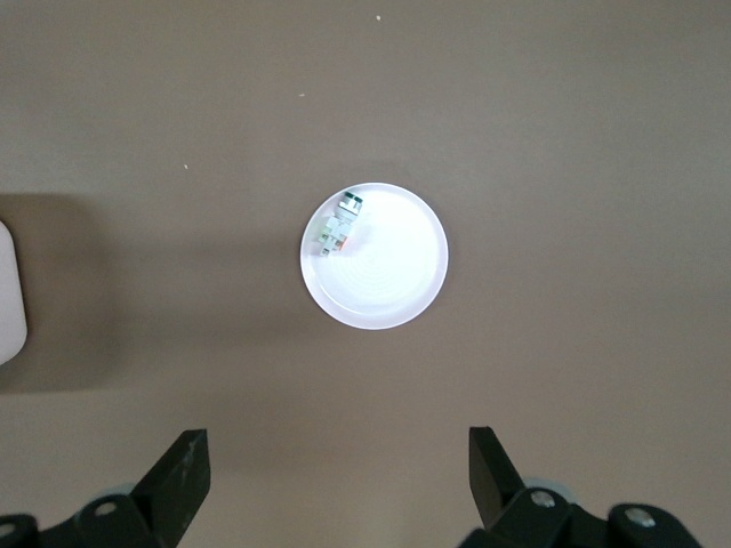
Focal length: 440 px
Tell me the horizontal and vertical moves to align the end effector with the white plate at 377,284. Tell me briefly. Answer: Correction is 27 mm right and 1 mm up.
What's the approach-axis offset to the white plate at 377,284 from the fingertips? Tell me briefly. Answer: The white plate at 377,284: 409 mm.
